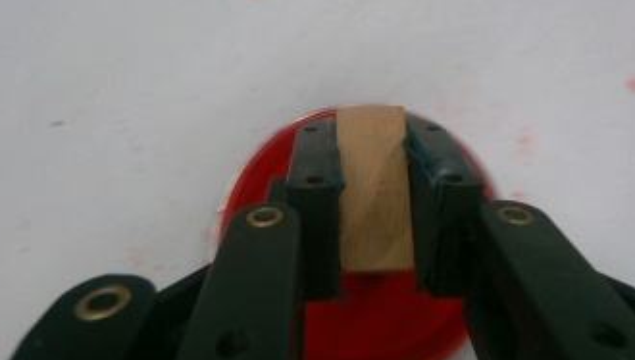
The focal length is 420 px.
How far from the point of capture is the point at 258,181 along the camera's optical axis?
12.2 cm

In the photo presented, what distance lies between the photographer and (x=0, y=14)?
0.174m

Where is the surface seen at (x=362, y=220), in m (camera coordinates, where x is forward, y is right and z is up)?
(0.098, 0.011, -0.010)

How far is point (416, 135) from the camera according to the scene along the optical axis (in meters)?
0.097

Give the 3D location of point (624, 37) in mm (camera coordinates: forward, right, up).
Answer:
(131, 102, 47)

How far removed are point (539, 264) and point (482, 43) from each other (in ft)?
0.324

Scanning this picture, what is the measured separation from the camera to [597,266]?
0.370 feet

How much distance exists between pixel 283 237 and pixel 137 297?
0.024 meters

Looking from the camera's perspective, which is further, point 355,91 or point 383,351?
point 355,91

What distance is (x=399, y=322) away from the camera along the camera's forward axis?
4.13 inches

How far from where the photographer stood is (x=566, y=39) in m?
0.134

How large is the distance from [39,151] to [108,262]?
0.050 m

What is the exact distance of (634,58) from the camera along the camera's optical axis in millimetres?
128

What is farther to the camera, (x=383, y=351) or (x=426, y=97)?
(x=426, y=97)

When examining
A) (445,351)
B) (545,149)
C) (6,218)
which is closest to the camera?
(445,351)

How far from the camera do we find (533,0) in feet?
0.459

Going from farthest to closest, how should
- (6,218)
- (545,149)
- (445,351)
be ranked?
(6,218)
(545,149)
(445,351)

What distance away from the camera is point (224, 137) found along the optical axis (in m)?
0.143

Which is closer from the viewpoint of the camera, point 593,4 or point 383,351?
point 383,351

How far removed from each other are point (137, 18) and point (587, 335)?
0.567 ft

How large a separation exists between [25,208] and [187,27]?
0.084m

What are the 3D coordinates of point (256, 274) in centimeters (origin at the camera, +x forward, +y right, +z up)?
(6.4, -0.9, -1.4)

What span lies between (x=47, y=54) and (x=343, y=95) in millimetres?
115
